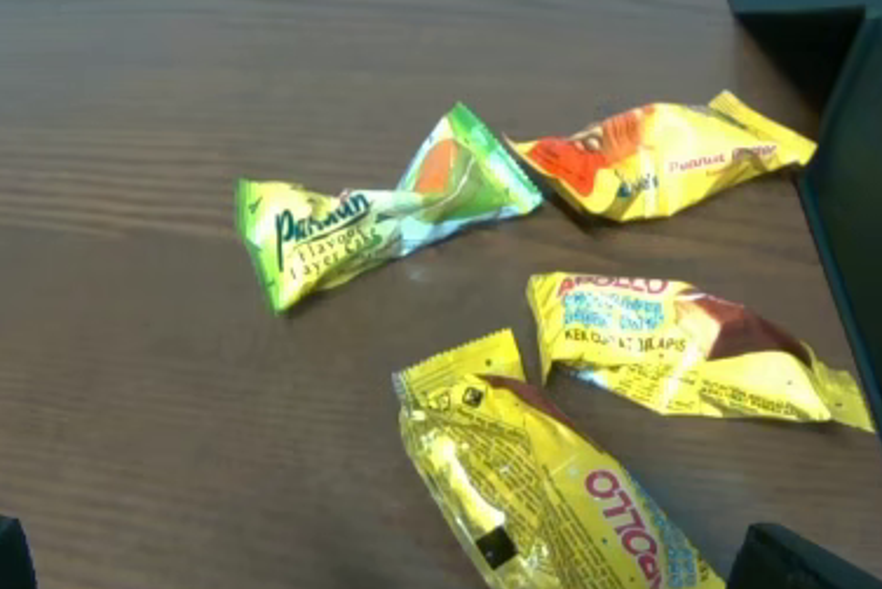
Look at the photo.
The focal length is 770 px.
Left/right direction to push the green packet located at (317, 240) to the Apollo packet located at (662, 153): right.
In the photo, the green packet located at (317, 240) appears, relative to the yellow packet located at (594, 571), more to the left.
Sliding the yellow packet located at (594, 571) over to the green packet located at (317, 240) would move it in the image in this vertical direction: up.
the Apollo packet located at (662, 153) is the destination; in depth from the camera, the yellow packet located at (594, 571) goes farther
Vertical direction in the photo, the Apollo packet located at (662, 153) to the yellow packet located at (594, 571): down.
